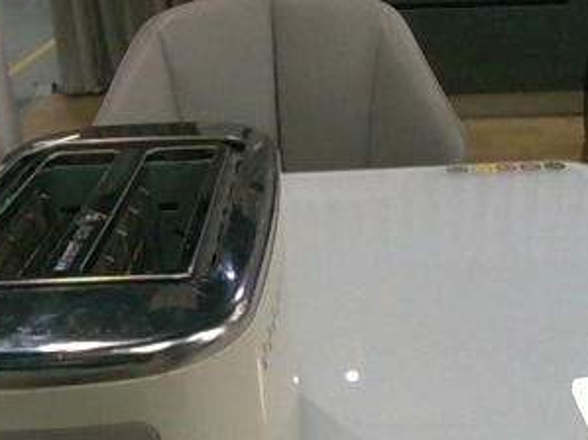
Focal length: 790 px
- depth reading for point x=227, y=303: 0.281 meters.
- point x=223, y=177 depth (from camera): 0.389 meters.
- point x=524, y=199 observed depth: 0.804 meters.
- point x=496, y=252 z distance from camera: 0.706 meters.
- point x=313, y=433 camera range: 0.495 meters.
